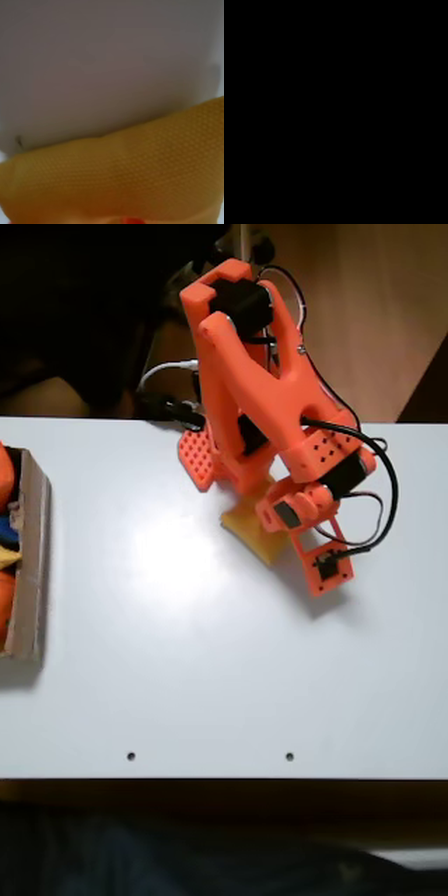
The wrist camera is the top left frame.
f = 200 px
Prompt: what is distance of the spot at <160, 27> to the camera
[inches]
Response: 2.0

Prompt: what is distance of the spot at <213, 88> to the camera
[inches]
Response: 2.7

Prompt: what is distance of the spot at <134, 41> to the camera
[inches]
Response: 2.1

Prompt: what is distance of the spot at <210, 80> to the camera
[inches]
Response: 2.6

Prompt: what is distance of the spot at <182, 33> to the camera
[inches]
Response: 2.1

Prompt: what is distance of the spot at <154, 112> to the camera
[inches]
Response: 2.9

